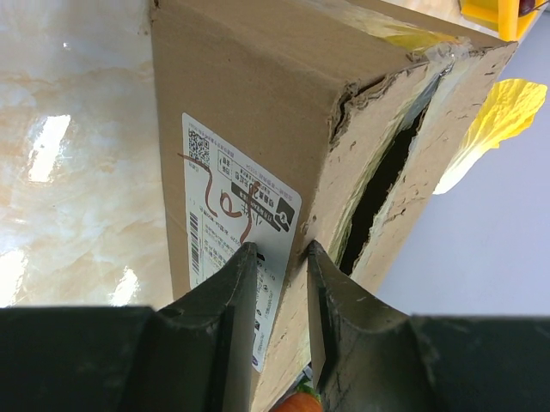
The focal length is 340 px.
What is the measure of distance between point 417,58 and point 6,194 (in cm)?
17.1

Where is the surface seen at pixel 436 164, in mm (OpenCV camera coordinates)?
(100, -27, 213)

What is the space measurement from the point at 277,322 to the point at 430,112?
0.395 feet

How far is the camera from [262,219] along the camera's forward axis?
0.442ft

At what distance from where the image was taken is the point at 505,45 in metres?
0.17

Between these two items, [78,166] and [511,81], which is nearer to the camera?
[78,166]

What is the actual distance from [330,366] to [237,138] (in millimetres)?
87

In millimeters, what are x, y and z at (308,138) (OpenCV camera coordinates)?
(9, -21, 102)

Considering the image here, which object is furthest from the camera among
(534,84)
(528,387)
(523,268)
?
(523,268)

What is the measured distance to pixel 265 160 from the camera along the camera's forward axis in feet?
0.39

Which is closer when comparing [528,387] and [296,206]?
[528,387]

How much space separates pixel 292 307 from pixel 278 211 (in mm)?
59

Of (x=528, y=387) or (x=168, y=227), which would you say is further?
(x=168, y=227)

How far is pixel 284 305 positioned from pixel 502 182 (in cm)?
75.7

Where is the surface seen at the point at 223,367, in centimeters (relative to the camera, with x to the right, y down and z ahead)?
(-1.1, 3.3, 6.7)

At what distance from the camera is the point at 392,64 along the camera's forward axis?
0.354 ft

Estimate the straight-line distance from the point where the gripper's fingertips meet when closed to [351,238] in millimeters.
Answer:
46

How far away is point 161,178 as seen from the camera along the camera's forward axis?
194mm

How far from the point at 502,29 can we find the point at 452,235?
1.777 ft

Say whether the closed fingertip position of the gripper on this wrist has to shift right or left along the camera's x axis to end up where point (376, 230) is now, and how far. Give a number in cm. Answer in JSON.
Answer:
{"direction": "right", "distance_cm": 5.8}

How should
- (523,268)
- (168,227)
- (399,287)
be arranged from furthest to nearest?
(399,287)
(523,268)
(168,227)

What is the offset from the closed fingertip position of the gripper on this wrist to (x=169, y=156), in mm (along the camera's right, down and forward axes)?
(-59, -46, 28)

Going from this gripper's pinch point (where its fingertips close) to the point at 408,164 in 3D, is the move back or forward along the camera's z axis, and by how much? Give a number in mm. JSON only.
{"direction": "forward", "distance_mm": 24}

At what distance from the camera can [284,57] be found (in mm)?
100

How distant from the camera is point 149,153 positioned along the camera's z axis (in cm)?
17.9

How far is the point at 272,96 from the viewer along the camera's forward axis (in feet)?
0.35

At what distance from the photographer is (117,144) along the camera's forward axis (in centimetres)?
16.3
